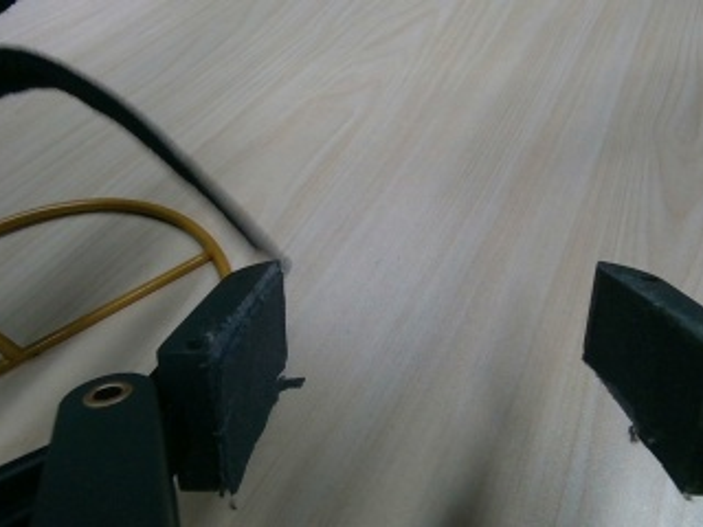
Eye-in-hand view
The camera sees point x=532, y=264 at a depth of 0.18 m.
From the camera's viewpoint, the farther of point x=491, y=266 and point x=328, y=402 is point x=491, y=266.
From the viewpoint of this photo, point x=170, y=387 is 0.07 m away.
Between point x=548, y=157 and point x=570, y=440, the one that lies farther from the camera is point x=548, y=157.
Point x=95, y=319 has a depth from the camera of 0.19 m.
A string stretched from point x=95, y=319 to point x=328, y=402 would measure 0.10 m.
